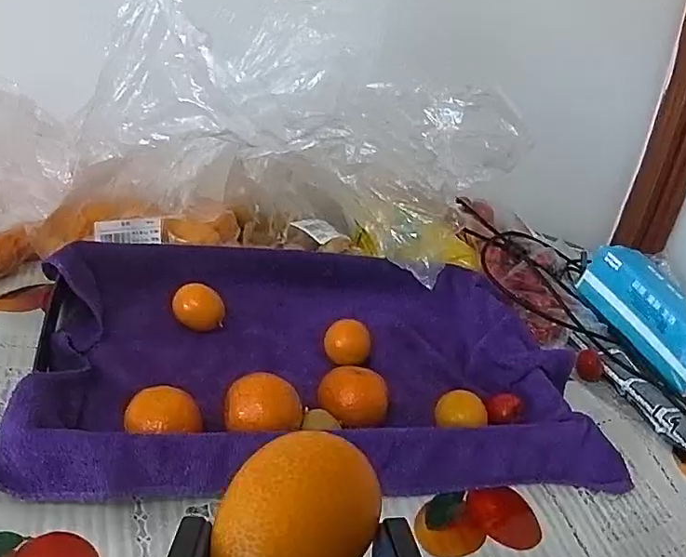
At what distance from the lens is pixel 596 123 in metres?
0.67

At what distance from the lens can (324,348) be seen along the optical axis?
40.5cm

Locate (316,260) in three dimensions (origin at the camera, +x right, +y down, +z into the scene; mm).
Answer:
(-21, -14, 463)

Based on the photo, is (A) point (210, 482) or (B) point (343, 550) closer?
(B) point (343, 550)

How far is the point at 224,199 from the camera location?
0.43 meters

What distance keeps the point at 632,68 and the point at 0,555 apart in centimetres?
79.6

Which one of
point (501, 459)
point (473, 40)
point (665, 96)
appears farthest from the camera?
point (665, 96)

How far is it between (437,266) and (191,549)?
14.06 inches

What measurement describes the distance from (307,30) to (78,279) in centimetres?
24.9

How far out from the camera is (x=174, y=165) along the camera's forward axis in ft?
1.31

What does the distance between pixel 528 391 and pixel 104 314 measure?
0.30 metres

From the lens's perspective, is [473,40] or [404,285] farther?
[473,40]

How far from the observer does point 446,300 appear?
1.584 ft

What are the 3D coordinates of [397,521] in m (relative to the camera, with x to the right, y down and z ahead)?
(0.012, 0.049, 0.108)

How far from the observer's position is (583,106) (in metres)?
0.65

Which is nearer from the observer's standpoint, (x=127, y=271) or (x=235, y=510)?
(x=235, y=510)

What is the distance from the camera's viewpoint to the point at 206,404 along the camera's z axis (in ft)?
1.06

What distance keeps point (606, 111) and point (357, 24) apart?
407 mm

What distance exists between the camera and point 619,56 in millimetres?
624

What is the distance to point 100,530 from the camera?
0.24 meters

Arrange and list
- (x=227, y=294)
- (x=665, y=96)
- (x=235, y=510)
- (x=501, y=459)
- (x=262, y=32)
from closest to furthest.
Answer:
(x=235, y=510) < (x=501, y=459) < (x=262, y=32) < (x=227, y=294) < (x=665, y=96)

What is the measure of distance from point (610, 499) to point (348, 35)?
0.38 m

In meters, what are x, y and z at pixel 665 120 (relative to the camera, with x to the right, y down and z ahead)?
(0.436, -0.233, 0.674)
